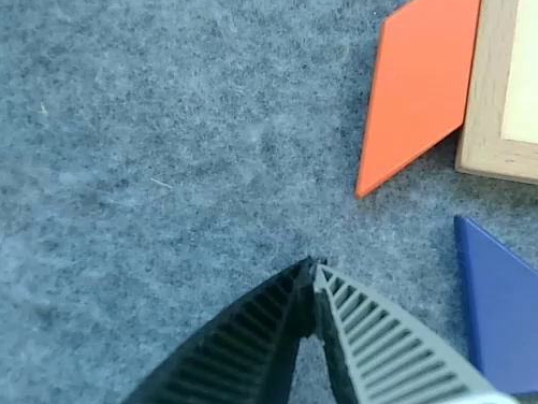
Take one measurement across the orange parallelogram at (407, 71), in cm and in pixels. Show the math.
Physical span ≈ 2.4 cm
Endpoints: (375, 67), (468, 81)
Span in the image = √((468 - 375)² + (81 - 67)²) = 94 px
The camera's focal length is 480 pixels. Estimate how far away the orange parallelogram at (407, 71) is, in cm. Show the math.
Distance = focal length × physical span / span in the image = 480 × 2.4 / 94 = 12.3 cm
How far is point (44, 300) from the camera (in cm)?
13.2
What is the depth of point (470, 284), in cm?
12.3
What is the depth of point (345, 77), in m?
0.14
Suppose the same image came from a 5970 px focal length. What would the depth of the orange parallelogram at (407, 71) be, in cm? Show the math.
Distance = focal length × physical span / span in the image = 5970 × 2.4 / 94 = 152.4 cm
